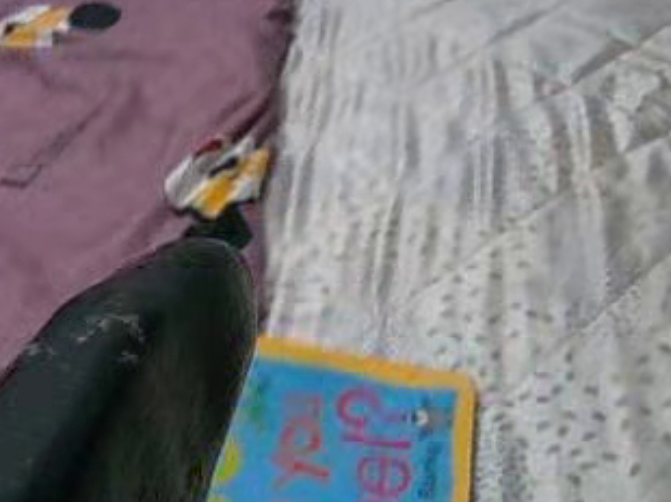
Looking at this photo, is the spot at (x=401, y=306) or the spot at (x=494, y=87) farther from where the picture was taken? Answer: The spot at (x=494, y=87)
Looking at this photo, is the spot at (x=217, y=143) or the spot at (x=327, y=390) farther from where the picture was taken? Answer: The spot at (x=217, y=143)
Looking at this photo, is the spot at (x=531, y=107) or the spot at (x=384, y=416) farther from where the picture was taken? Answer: The spot at (x=531, y=107)
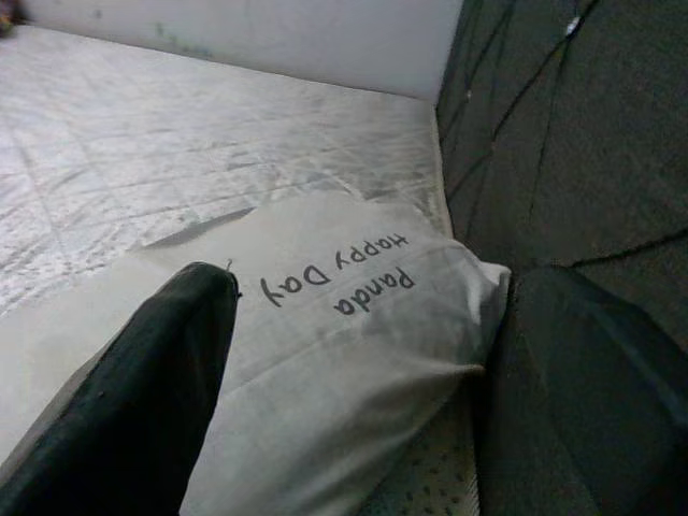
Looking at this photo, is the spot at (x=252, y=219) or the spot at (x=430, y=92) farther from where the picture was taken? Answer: The spot at (x=430, y=92)
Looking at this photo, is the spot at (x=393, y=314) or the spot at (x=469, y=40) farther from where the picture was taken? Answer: The spot at (x=469, y=40)
